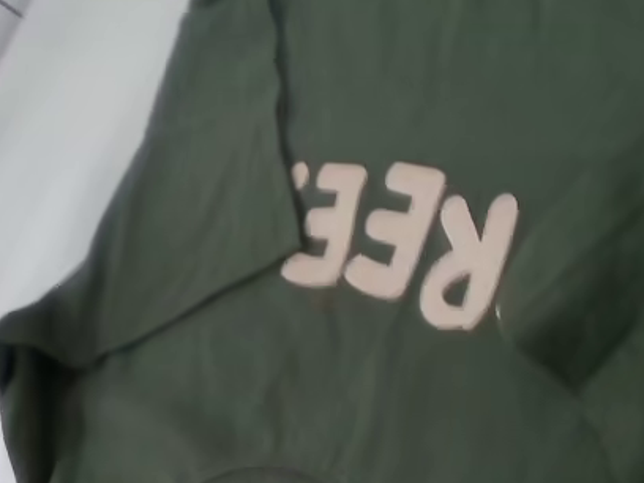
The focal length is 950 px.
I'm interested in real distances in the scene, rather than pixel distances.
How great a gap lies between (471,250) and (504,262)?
1.7 centimetres

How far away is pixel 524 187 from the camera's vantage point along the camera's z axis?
344 mm

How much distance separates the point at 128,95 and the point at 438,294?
1.121 ft

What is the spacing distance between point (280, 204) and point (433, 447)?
159mm

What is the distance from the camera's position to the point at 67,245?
59.8 cm

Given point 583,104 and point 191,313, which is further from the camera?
point 191,313

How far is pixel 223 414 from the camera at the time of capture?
408 millimetres

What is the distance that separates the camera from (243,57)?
1.729 feet

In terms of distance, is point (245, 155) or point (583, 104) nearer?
point (583, 104)

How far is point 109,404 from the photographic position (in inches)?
18.59

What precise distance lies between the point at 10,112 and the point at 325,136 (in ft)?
1.355

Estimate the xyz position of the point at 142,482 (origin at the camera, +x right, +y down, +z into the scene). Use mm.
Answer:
(-80, 108, 425)

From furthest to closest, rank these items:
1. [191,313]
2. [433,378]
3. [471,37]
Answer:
[191,313]
[471,37]
[433,378]

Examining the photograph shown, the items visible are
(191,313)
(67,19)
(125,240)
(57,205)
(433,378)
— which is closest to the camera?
(433,378)

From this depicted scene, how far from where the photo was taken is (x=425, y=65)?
1.356ft

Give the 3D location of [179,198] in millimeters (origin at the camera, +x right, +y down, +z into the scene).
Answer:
(-77, -23, 509)

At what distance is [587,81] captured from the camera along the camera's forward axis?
0.344 metres

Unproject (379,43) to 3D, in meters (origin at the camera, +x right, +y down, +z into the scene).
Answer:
(0.027, -0.092, 0.444)

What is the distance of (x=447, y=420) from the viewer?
32.3cm

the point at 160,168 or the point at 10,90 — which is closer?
the point at 160,168

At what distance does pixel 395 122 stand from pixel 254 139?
97mm

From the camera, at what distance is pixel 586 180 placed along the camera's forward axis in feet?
0.963

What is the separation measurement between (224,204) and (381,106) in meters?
0.101
